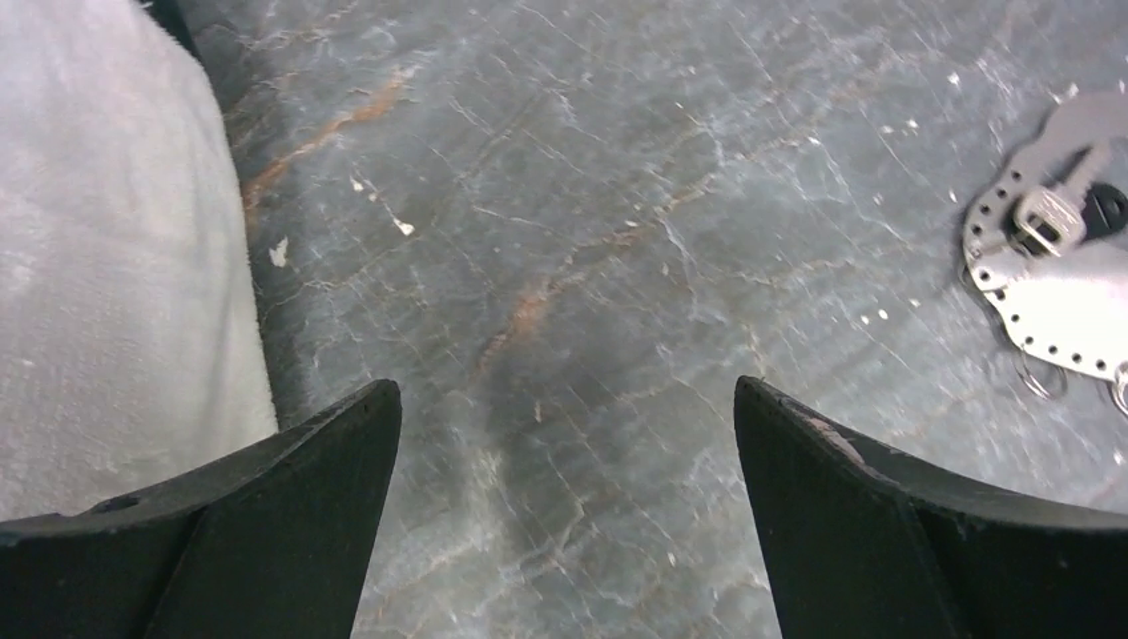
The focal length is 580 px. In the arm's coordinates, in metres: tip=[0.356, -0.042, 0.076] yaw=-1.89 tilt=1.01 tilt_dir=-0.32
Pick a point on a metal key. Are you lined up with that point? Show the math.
Metal key: pixel (1047, 212)
Spot straight below the gripper: (567, 393)
Offset right in the image ≈ 0.184 m
Offset up in the image ≈ 0.067 m
Image right, in the arm's axes = (cos(yaw), sin(yaw)) = (cos(-1.89), sin(-1.89)) = (-0.314, -0.949)
Image up, in the arm's axes = (-sin(yaw), cos(yaw)) = (0.949, -0.314)
Move = offset right · image right + offset up · image up = 0.184 · (-0.314, -0.949) + 0.067 · (0.949, -0.314) = (0.006, -0.196) m
Target = tip + move = (0.356, -0.042) + (0.006, -0.196) = (0.362, -0.238) m
Distance to move = √(0.006² + (-0.196)²) = 0.196 m
Lined up (within 0.02 m)? 0.196 ≥ 0.02, so no
